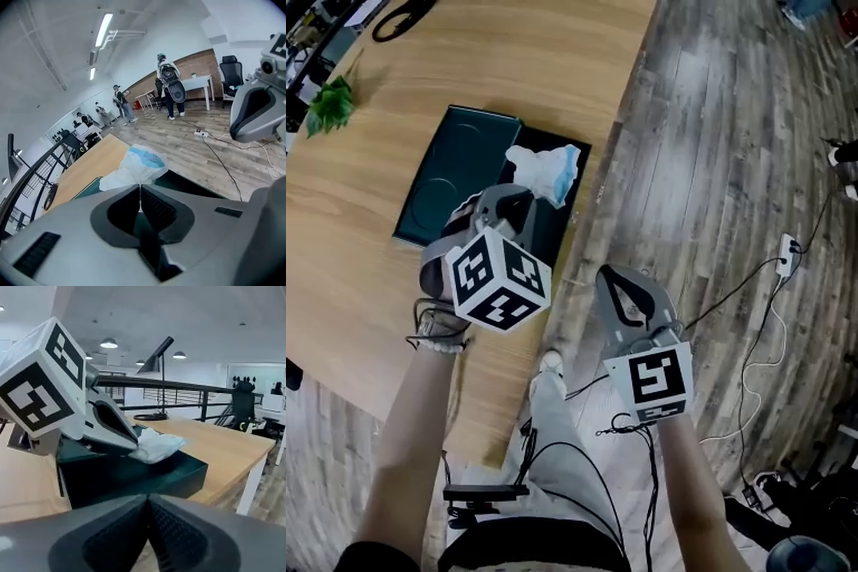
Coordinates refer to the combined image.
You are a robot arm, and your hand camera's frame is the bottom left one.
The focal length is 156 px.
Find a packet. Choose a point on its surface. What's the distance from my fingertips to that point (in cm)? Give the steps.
Where the fingertips would meet: pixel (136, 492), depth ≈ 10.7 cm
Packet: pixel (158, 447), depth ≈ 24.3 cm
Ahead = object depth - fingertip depth = 24.3 - 10.7 = 13.6 cm
Right of the fingertips ≈ 2.6 cm
Down from the fingertips ≈ -0.8 cm
Total distance = sqrt(ahead^2 + right^2 + down^2) = sqrt(13.6^2 + 2.6^2 + (-0.8)^2) = 13.9 cm
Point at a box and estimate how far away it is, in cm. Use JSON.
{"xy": [127, 475], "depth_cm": 32.8}
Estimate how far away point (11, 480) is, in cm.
27.2
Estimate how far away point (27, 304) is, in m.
2.871
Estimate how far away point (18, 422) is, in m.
0.124
